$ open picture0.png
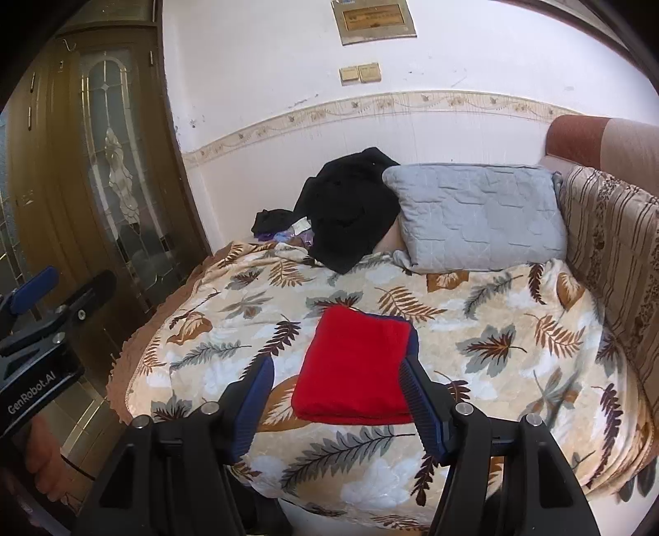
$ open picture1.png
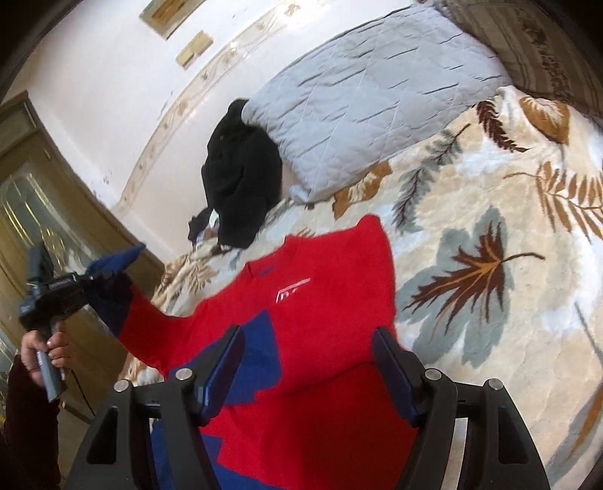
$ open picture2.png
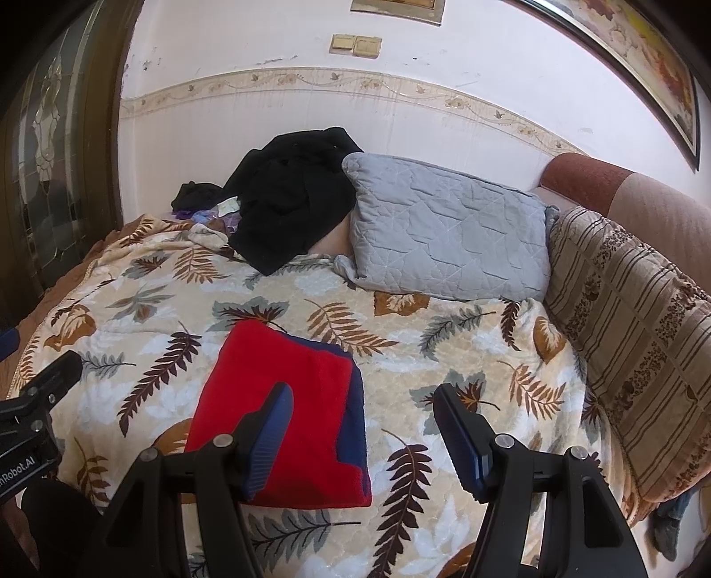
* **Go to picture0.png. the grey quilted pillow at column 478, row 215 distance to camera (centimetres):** 62.5
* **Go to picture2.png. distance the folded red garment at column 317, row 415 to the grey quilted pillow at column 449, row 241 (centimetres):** 49.6
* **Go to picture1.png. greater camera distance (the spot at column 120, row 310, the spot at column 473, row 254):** spot at column 120, row 310
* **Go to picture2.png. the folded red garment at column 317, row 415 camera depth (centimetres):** 28.6
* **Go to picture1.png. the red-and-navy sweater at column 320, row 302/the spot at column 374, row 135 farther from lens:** spot at column 374, row 135
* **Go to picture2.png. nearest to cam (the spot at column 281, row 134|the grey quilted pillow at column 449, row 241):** grey quilted pillow at column 449, row 241
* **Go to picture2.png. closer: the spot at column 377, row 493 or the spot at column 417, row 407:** spot at column 377, row 493
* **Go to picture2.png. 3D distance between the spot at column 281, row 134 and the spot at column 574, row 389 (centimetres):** 115.5
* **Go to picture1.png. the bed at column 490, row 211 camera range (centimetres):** 17.6
